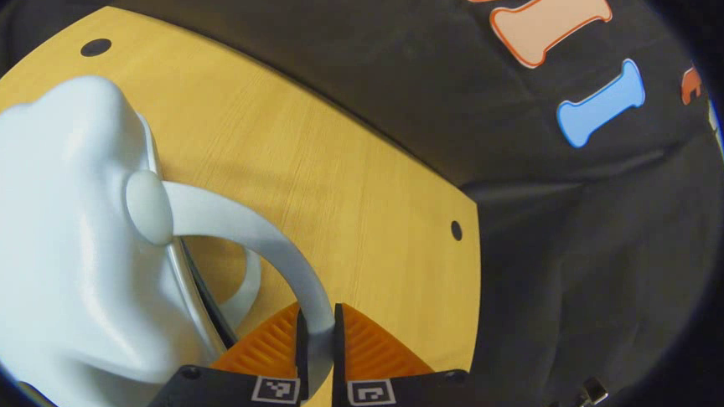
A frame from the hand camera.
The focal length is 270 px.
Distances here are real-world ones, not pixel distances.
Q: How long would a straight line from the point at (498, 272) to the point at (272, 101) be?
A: Just about 83.6cm.
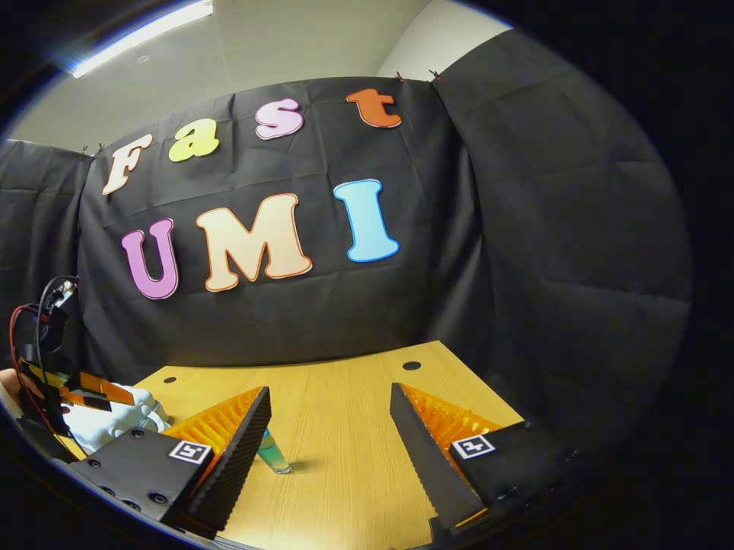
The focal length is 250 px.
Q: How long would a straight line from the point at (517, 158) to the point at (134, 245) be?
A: Just about 147.6cm.
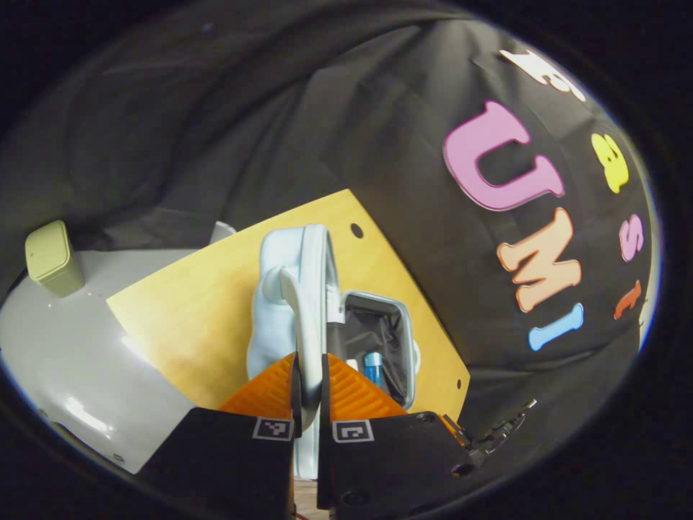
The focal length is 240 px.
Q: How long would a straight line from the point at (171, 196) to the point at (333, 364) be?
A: Just about 89.8cm.
